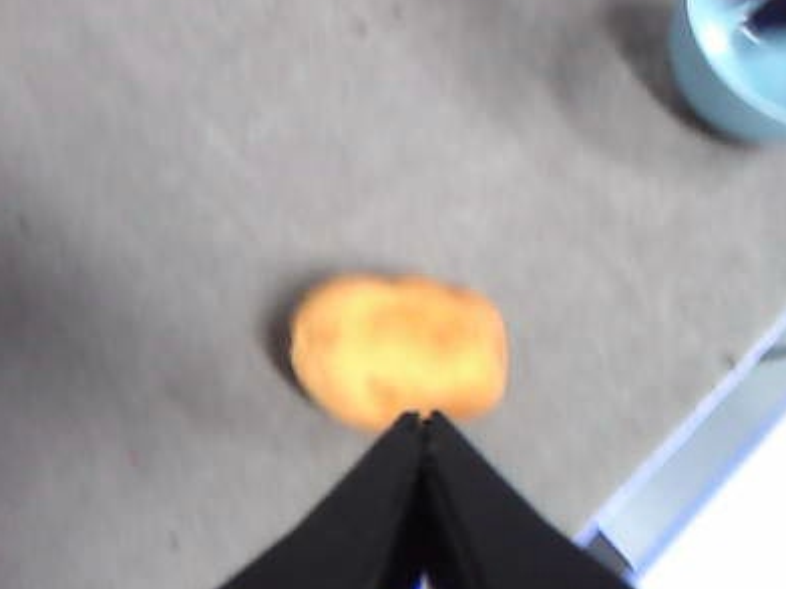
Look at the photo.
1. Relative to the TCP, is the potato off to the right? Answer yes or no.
no
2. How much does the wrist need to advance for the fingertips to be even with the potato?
9.1 inches
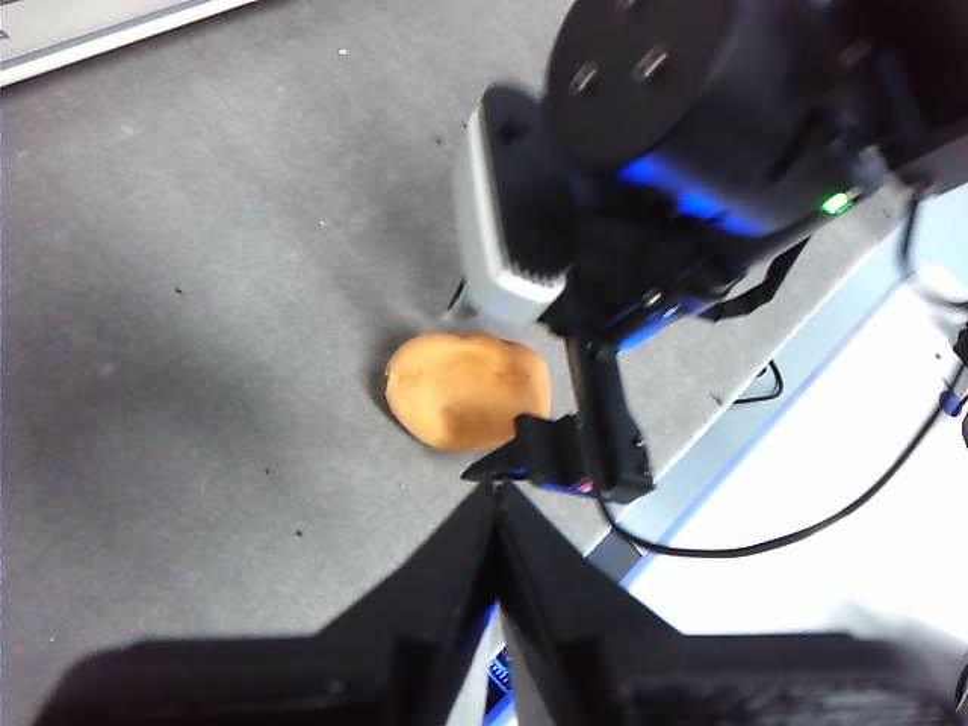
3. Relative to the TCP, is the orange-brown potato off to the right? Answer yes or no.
no
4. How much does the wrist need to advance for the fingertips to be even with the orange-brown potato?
9.3 inches
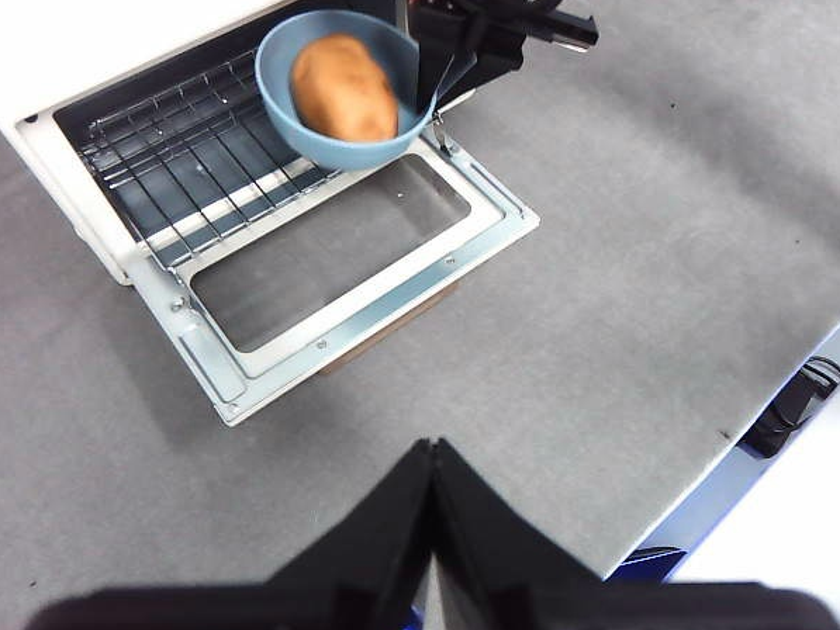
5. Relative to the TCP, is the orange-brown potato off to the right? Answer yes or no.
no
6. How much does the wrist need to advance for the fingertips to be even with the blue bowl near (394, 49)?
16.7 inches
